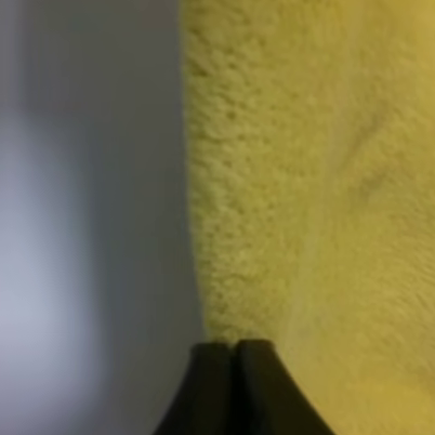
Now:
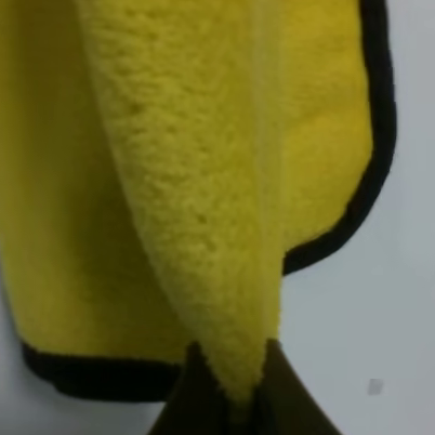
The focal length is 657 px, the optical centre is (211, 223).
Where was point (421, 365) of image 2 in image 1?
out of view
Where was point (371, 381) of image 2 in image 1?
out of view
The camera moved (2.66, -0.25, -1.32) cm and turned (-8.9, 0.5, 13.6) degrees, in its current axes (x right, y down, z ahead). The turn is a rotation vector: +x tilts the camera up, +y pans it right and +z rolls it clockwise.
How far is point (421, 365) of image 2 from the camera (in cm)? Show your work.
In image 1: out of view, so can't triangulate
Depth: about 26.8 cm
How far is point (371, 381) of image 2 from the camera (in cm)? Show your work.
In image 1: out of view, so can't triangulate
Depth: about 26.2 cm
